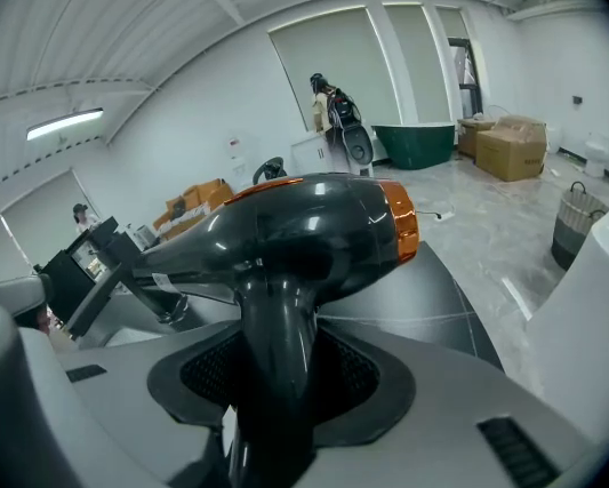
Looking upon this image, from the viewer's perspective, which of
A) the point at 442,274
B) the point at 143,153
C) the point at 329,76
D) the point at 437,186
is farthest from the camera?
the point at 143,153

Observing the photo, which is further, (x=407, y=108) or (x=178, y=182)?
(x=178, y=182)

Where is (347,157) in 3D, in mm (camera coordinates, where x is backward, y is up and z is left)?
(-1950, 1046, -543)

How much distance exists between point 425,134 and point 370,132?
0.799m

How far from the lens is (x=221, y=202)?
2.643 meters

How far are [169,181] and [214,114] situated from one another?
1.587 meters

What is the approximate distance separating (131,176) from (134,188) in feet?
0.872

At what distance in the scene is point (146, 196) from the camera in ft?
9.231

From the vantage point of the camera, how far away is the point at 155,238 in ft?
10.173

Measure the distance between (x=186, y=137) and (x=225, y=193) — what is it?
1239mm

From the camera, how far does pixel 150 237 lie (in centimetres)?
296.2

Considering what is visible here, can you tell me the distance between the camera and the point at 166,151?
235.6cm

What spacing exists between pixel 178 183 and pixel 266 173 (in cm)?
209.8

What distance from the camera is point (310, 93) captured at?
2.057 m

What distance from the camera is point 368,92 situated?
2.002m

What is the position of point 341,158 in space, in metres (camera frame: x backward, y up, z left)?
(-2.010, 1.060, -0.471)

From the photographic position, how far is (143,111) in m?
1.854

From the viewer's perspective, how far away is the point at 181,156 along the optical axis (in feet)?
7.999

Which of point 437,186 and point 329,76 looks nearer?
point 437,186

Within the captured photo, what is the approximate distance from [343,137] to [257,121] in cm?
147.8

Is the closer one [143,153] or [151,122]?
[151,122]

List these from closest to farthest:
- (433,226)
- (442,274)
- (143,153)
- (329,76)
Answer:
(442,274)
(433,226)
(329,76)
(143,153)

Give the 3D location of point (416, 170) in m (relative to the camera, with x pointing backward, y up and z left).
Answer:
(-2.043, 0.960, -1.530)
